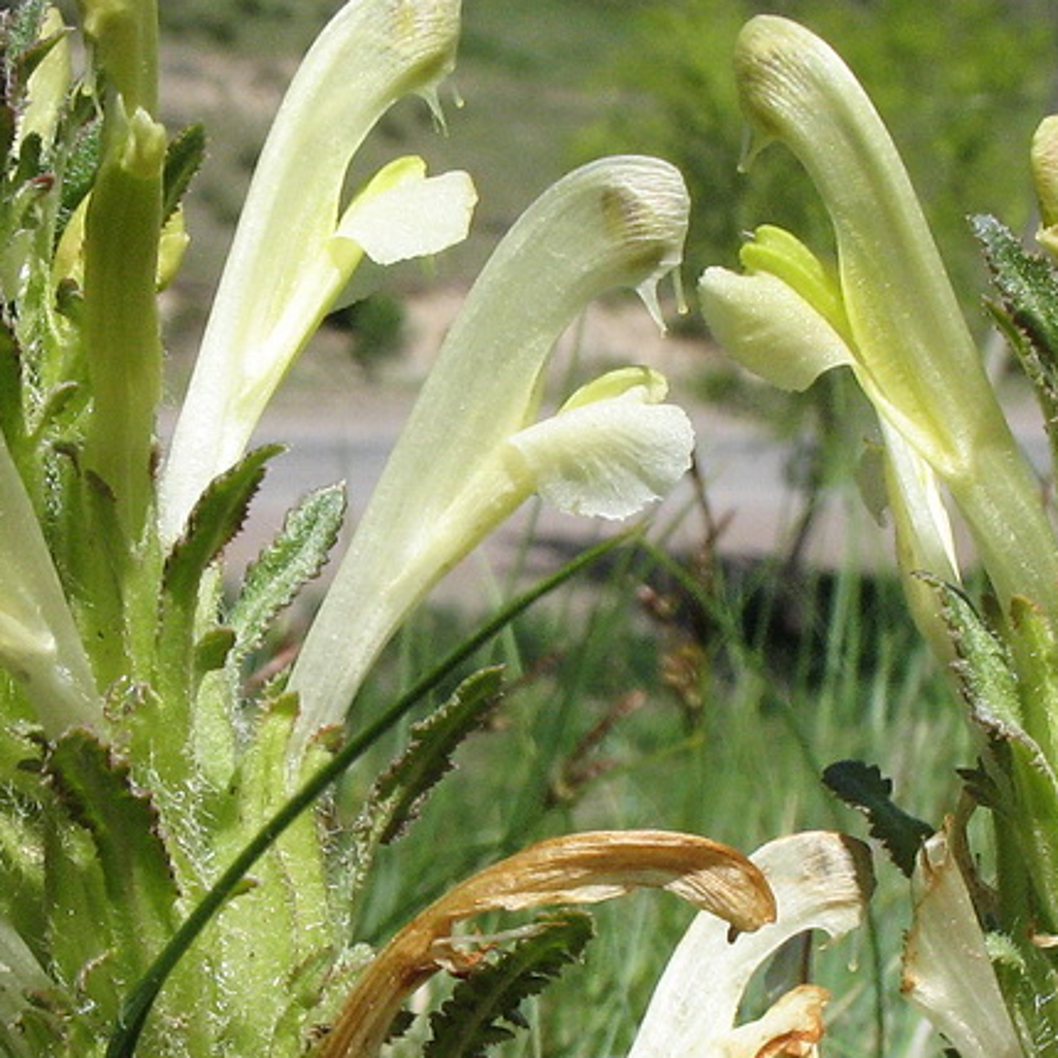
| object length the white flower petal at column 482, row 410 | 43 millimetres |
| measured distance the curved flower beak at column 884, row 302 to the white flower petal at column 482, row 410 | 26 millimetres |
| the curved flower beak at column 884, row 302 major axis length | 40 millimetres |
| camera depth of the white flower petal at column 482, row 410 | 162 millimetres |
